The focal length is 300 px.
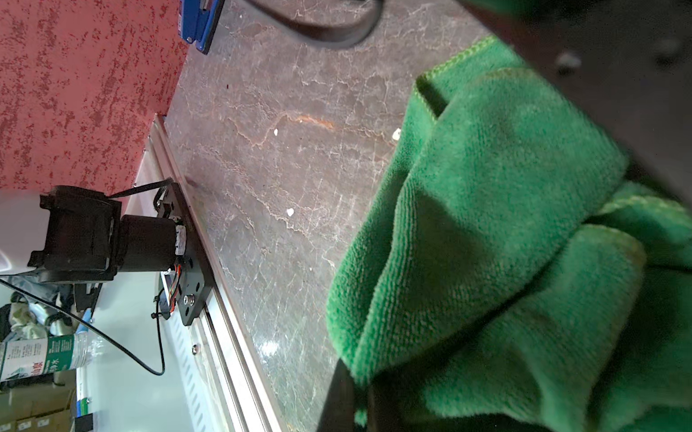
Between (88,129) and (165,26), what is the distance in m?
0.219

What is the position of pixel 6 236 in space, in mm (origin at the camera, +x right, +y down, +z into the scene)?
(-279, 15, 263)

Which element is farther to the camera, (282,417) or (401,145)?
(282,417)

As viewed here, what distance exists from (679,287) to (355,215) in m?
0.157

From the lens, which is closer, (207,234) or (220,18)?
(207,234)

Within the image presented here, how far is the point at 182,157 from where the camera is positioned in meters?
0.462

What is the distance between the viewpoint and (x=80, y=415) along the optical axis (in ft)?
2.032

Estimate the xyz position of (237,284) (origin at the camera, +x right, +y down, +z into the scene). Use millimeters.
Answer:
(-109, 64, 312)

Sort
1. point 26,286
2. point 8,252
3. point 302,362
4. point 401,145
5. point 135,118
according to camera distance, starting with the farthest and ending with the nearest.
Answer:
point 135,118 → point 26,286 → point 8,252 → point 302,362 → point 401,145

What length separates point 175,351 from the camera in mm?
392

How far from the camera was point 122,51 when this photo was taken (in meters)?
0.514

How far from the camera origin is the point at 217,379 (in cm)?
31.5

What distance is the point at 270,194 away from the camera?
28.8 centimetres

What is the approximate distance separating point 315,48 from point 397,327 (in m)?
0.248

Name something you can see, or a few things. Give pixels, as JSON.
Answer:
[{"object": "green cloth", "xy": [495, 245]}]

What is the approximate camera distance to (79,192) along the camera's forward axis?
0.323m

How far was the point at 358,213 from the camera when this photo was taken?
20.8 centimetres
